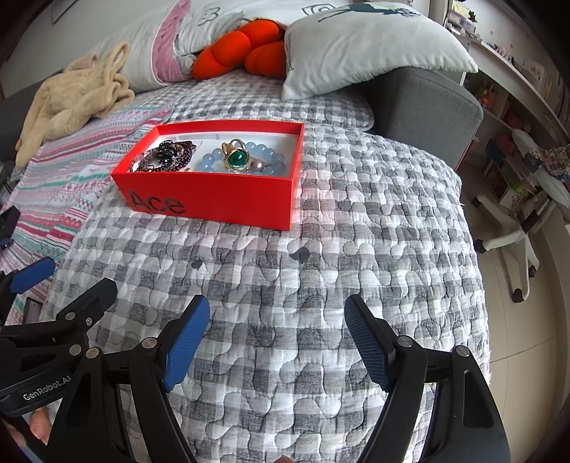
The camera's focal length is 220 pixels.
Which object has the greater depth, point <374, 362> or point <259, 229>?

Point <259, 229>.

Which has the larger depth value, point <442, 106> or point <210, 361>?

Point <442, 106>.

From the camera, how far is point <201, 84>?

Roughly 53.5 cm.

Let me know the depth of point <333, 355>.

Roughly 13.0 cm.

